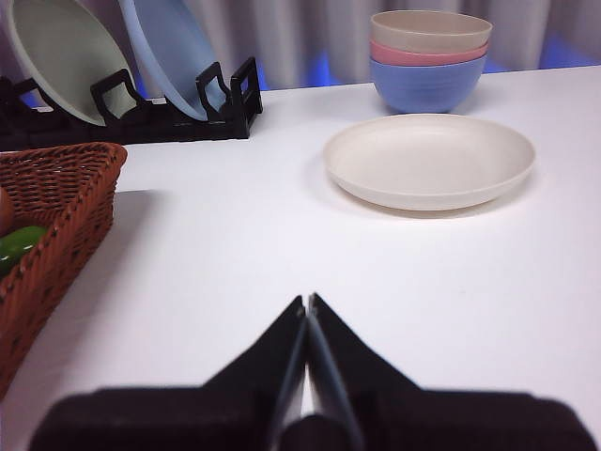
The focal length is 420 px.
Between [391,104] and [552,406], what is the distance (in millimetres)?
542

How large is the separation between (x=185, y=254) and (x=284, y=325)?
259 mm

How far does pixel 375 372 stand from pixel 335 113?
1.844ft

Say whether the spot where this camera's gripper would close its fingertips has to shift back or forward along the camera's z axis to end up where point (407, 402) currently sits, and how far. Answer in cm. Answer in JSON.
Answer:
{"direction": "back", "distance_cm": 6.8}

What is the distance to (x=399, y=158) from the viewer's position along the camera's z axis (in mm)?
452

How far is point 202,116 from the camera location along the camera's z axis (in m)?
0.55

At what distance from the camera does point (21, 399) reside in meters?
0.24

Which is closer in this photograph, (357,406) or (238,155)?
(357,406)

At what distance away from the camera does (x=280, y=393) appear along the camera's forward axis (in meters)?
0.08

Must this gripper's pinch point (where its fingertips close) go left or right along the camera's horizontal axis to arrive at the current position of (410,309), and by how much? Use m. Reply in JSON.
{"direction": "right", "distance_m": 0.065}

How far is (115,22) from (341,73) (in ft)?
1.25

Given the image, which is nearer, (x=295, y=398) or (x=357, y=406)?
(x=357, y=406)

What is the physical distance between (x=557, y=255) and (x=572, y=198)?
9.1cm

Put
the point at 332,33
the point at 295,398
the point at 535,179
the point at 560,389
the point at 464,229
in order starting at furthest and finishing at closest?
the point at 332,33
the point at 535,179
the point at 464,229
the point at 560,389
the point at 295,398

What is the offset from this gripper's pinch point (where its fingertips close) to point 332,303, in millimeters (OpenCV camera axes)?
(16, 24, 161)

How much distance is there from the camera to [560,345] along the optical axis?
24.0 cm

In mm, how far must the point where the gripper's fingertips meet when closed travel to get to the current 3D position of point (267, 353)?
34

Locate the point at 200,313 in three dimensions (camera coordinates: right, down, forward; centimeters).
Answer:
(-7.3, 6.0, 28.7)

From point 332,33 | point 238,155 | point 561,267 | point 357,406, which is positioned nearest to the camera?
point 357,406

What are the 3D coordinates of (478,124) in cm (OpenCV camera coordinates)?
(18.3, -10.7, 45.7)

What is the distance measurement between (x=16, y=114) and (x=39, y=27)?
5.64 inches

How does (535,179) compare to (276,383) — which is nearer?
(276,383)

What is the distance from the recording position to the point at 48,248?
0.26 metres

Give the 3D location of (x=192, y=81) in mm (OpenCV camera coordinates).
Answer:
(-158, -195, 580)

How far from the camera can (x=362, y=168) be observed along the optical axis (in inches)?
17.27

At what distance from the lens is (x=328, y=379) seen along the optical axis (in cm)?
9.1

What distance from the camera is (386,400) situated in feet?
0.18
